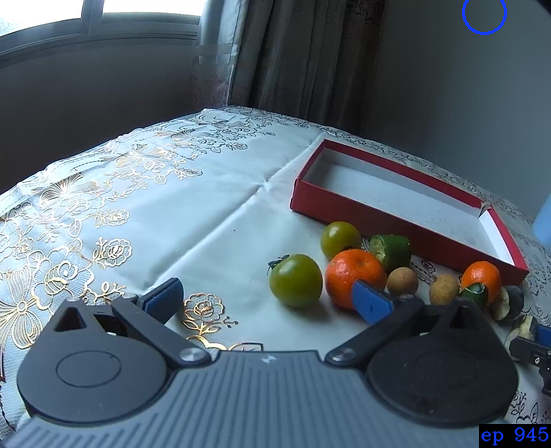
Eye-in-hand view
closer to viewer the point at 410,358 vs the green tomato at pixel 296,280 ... the point at 410,358
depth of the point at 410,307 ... 8 centimetres
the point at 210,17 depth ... 60 centimetres
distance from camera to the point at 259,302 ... 16 centimetres
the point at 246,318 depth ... 15 centimetres
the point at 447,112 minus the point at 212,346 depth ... 79 centimetres
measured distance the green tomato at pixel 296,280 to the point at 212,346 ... 6 centimetres
